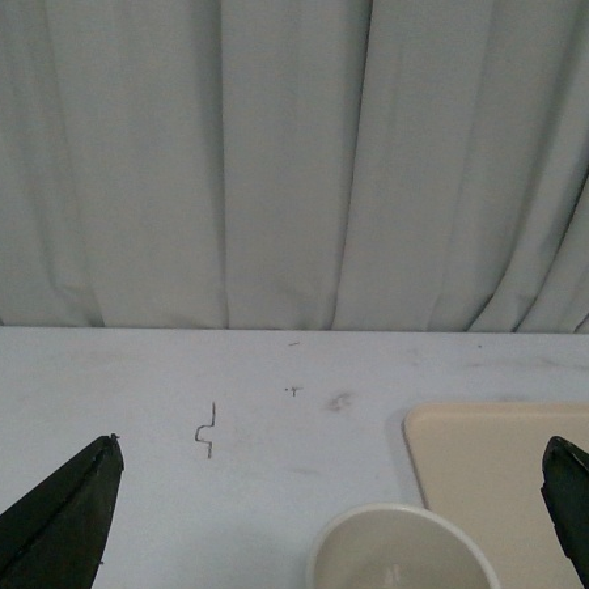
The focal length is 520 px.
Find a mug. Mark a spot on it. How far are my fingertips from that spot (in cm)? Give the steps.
Where the fingertips would meet: at (320, 431), depth ≈ 10.2 cm
Mug: at (389, 566), depth ≈ 31.3 cm
Forward = object depth − fingertip depth = 31.3 − 10.2 = 21.1 cm
Right of the fingertips ≈ 6.0 cm
Down from the fingertips ≈ 12.6 cm
Straight-line distance = √(forward² + right² + down²) = √(21.1² + 6.0² + 12.6²) = 25.3 cm
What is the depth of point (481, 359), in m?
0.57
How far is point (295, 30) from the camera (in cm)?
40.3
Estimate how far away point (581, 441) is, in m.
0.46
